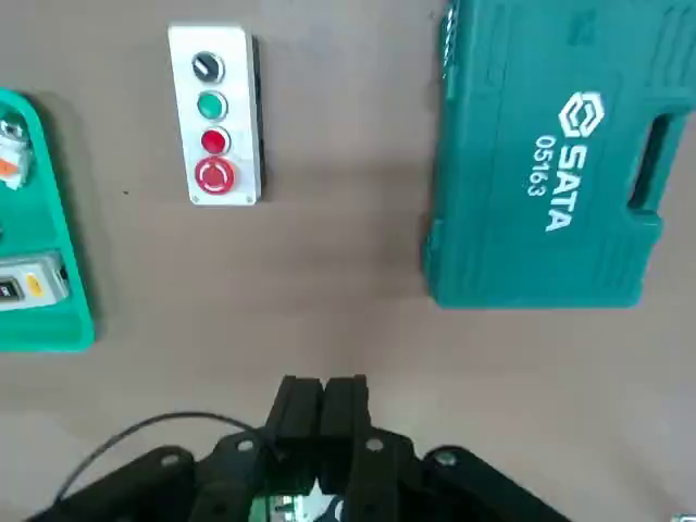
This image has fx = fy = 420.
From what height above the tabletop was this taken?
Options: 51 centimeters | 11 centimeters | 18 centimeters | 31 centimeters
51 centimeters
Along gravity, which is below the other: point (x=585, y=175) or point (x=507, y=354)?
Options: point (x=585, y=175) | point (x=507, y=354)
point (x=507, y=354)
